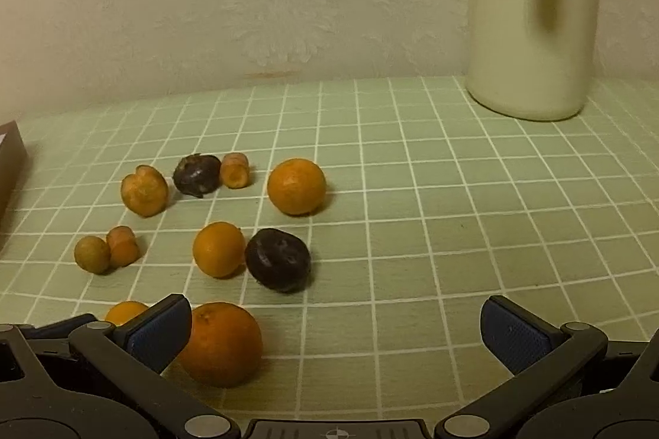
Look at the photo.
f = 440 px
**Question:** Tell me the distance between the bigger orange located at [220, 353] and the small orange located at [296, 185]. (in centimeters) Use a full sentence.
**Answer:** The bigger orange located at [220, 353] and the small orange located at [296, 185] sit about 13.0cm from each other.

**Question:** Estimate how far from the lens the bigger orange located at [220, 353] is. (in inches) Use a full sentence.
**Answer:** The estimated depth of the bigger orange located at [220, 353] from the camera is 7.3in.

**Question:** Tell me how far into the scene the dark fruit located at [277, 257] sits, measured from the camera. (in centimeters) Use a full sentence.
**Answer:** Measured from the camera, the dark fruit located at [277, 257] is 23.7cm away.

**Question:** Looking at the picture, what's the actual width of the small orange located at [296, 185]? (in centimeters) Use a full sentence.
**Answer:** To fit around the small orange located at [296, 185], the fingers should spread 4.0cm.

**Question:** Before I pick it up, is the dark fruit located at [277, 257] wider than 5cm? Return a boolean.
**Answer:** false

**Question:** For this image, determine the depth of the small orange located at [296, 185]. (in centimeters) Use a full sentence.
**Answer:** From where the picture was taken, the small orange located at [296, 185] is about 28.6cm away.

